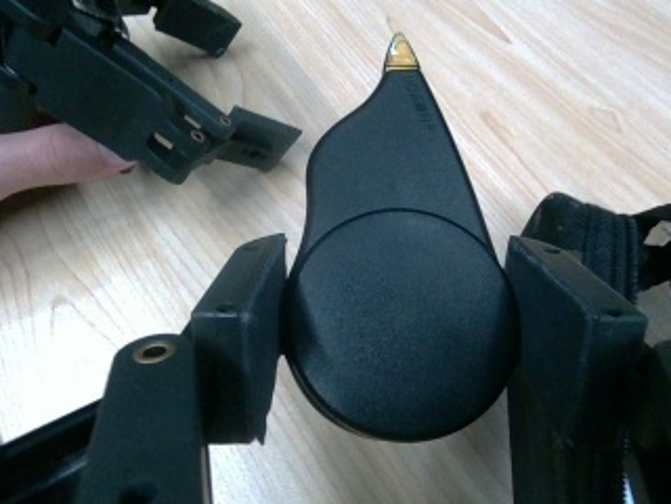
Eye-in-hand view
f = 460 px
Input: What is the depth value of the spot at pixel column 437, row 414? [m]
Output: Around 0.081 meters.
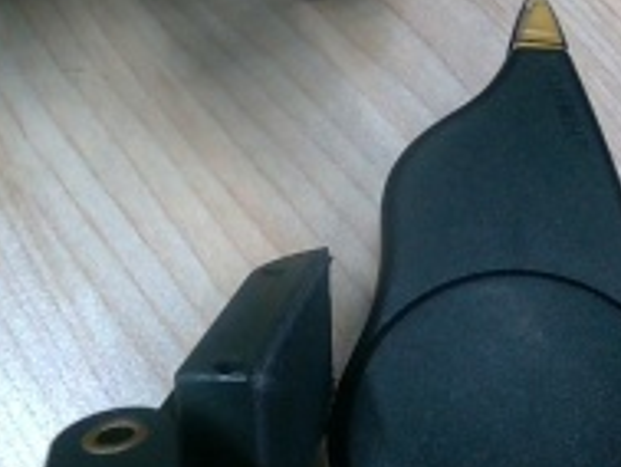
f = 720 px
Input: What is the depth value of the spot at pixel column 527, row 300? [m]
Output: Around 0.082 meters.
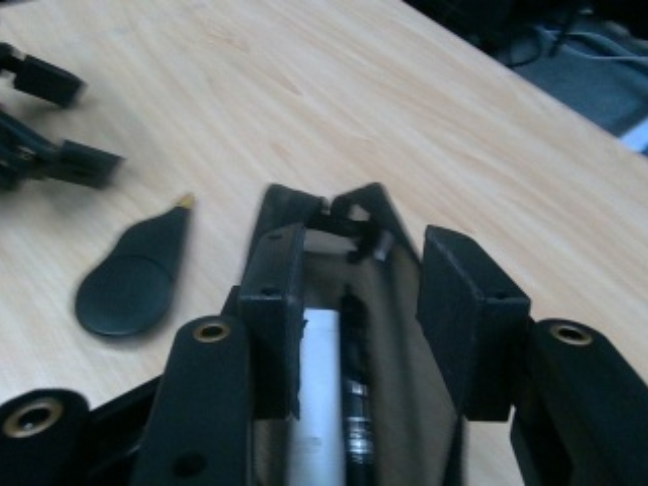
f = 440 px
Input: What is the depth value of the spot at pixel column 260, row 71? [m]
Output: Around 0.369 meters.
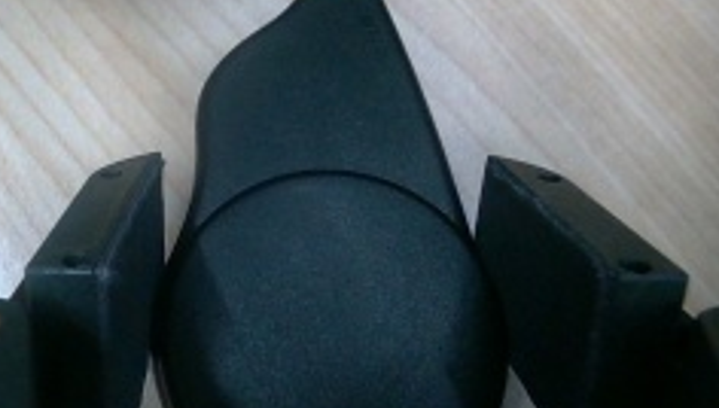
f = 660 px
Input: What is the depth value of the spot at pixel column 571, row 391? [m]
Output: Around 0.078 meters.
